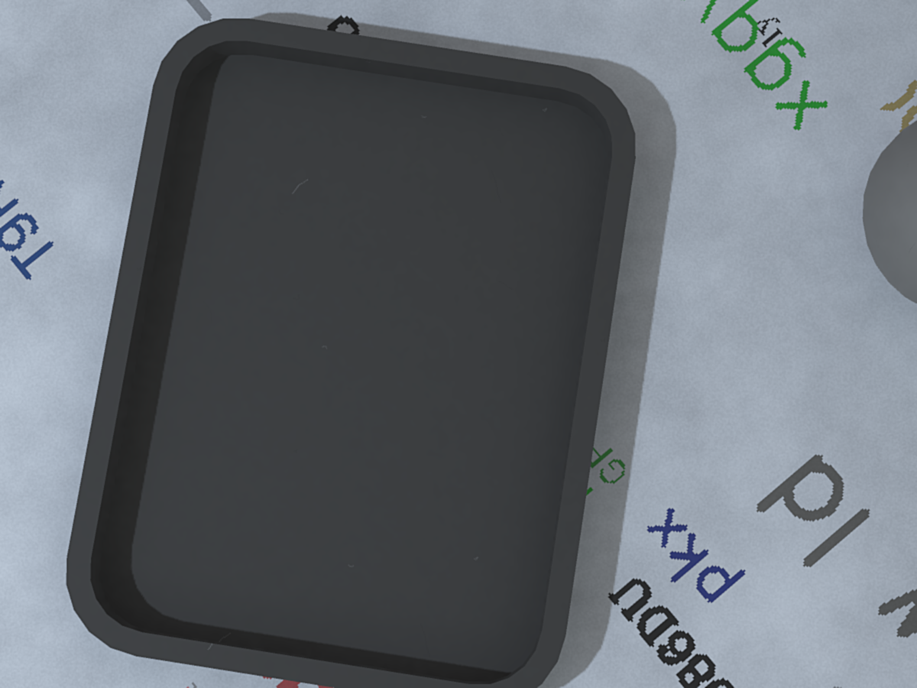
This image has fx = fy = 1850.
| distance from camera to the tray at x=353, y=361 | 0.601 meters |
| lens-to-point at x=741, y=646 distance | 0.592 meters |
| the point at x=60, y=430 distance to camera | 0.601 meters |
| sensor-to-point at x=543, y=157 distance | 0.610 meters |
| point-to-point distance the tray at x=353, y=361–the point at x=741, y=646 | 0.155 meters |
